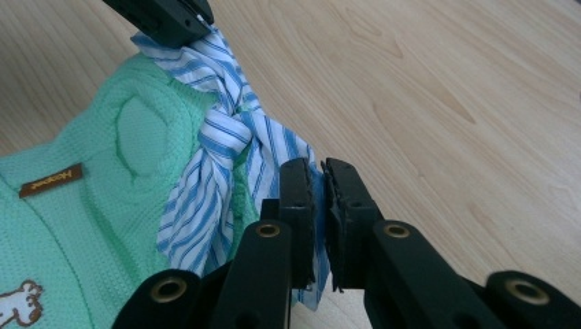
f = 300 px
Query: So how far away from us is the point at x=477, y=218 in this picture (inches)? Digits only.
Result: 7.3
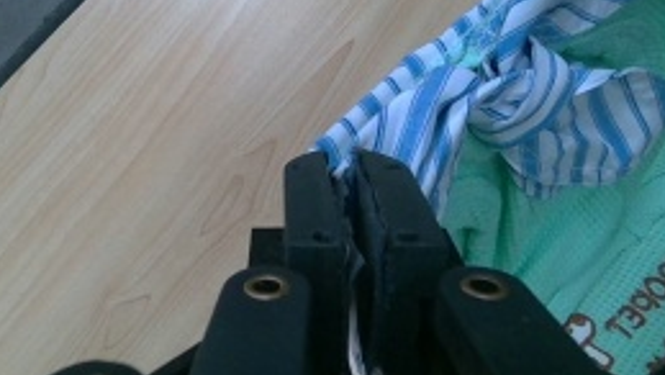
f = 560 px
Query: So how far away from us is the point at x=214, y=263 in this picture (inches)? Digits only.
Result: 10.4
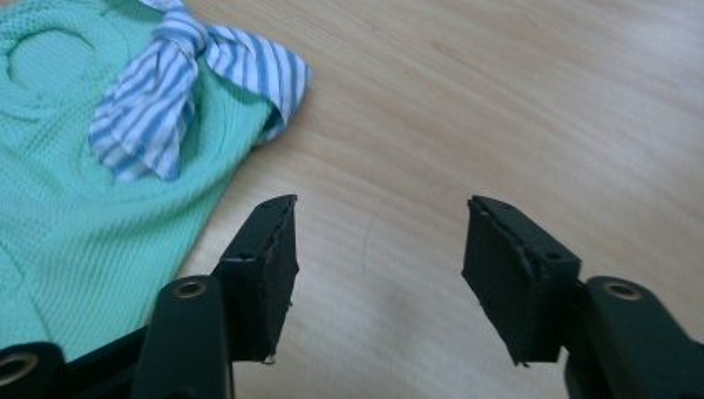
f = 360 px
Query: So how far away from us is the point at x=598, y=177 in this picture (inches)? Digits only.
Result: 7.2
